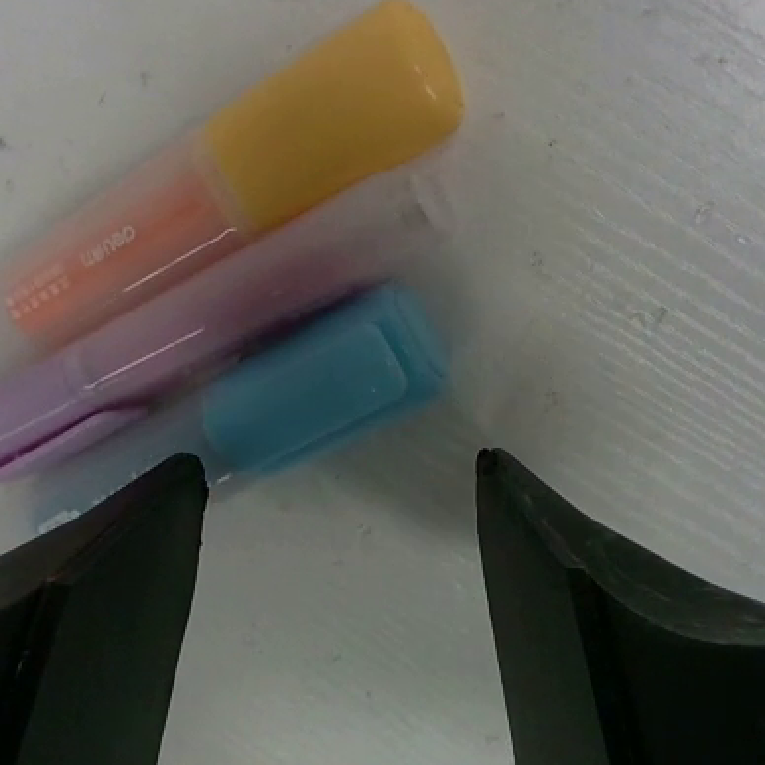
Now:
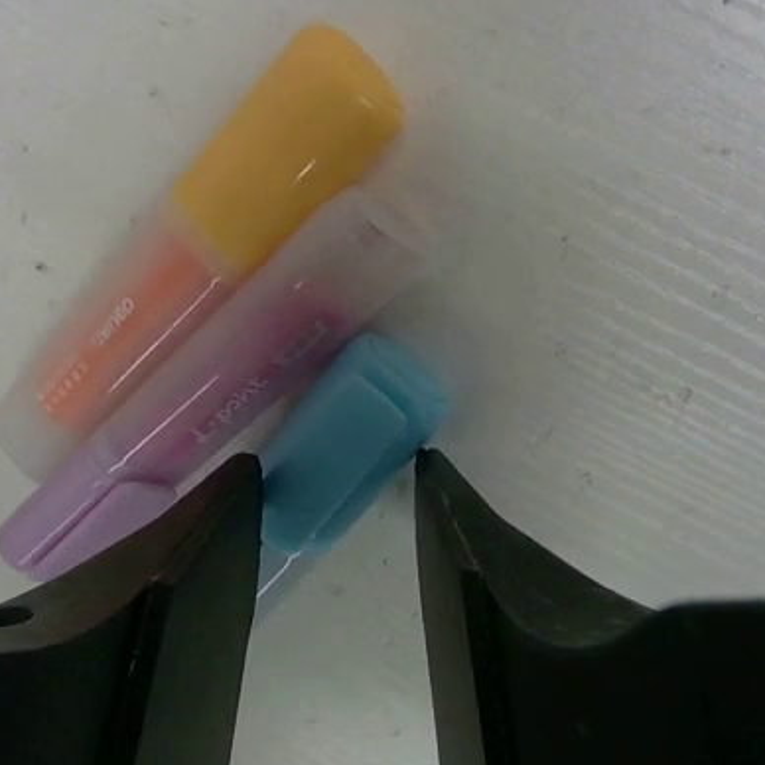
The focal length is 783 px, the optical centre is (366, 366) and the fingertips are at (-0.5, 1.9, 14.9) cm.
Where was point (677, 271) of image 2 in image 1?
[662, 185]
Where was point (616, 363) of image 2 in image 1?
[592, 278]
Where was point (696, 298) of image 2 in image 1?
[679, 215]
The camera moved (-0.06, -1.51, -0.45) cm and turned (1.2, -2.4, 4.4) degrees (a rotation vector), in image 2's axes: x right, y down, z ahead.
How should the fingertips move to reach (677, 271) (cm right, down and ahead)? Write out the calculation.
Match in image 1: (662, 185)
Lens distortion: small
Corrected for the turn = (662, 185) rotated by (-1.2, 2.4, -4.4) degrees = (684, 176)
Shift in y = 176 − 271 = -95 px
Pixels from centre = 176 − 366 = -190 px
Depth = (focal length × move down − pixels from centre × move ahead) / shift = (783 × (-1.51) − (-190) × (-0.45)) / (-95) = (-1182.33 − 85.5) / (-95) = -1267.83 / (-95) = 13.3 cm
Right of the camera = (x − centre x) × depth / focal length = (677 − 366) × 13.3 / 783 = 5.3 cm
Down from the camera = (y − centre y) × depth / focal length = (271 − 366) × 13.3 / 783 = -1.6 cm
Offset = (right, down, depth) − fingertips = (5.3, -1.6, 13.3) − (-0.5, 1.9, 14.9) = (5.8, -3.5, -1.6) cm
Between the fingers? no
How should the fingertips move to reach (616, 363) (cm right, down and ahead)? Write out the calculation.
Match in image 1: (592, 278)
Lens distortion: small
Corrected for the turn = (592, 278) rotated by (-1.2, 2.4, -4.4) degrees = (620, 275)
Shift in y = 275 − 363 = -88 px
Pixels from centre = 275 − 366 = -91 px
Depth = (focal length × move down − pixels from centre × move ahead) / shift = (783 × (-1.51) − (-91) × (-0.45)) / (-88) = (-1182.33 − 40.95) / (-88) = -1223.28 / (-88) = 13.9 cm
Right of the camera = (x − centre x) × depth / focal length = (616 − 366) × 13.9 / 783 = 4.4 cm
Down from the camera = (y − centre y) × depth / focal length = (363 − 366) × 13.9 / 783 = -0.1 cm
Offset = (right, down, depth) − fingertips = (4.4, -0.1, 13.9) − (-0.5, 1.9, 14.9) = (4.9, -2.0, -1.0) cm
Between the fingers? no
